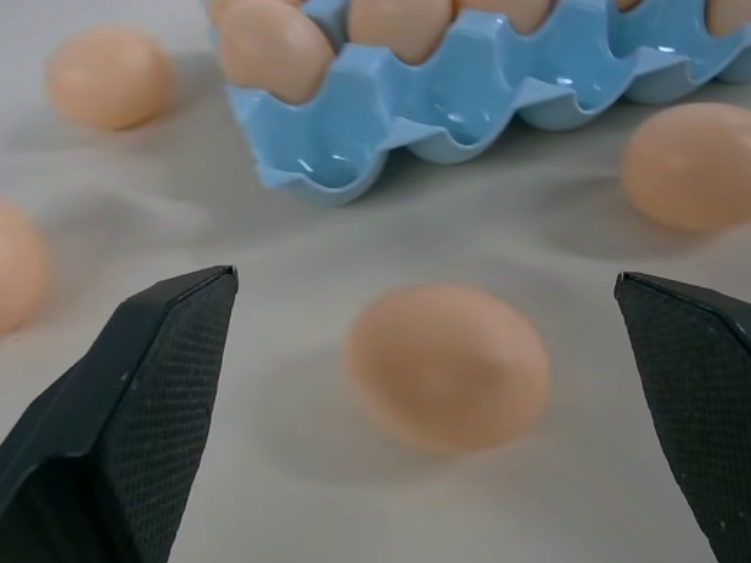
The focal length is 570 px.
Operator: Edge to edge, how wide is the tan egg located at (109, 79)?
[1] 5 cm
[2] 10 cm
Robot: [1]
Operator: Jaw opening for the seated egg located at (276, 50)?
[1] 8 cm
[2] 1 cm
[3] 3 cm
[4] 4 cm
Robot: [4]
Operator: From the camera, how far is the egg carton located at (320, 150)?
[1] 21 cm
[2] 32 cm
[3] 51 cm
Robot: [1]
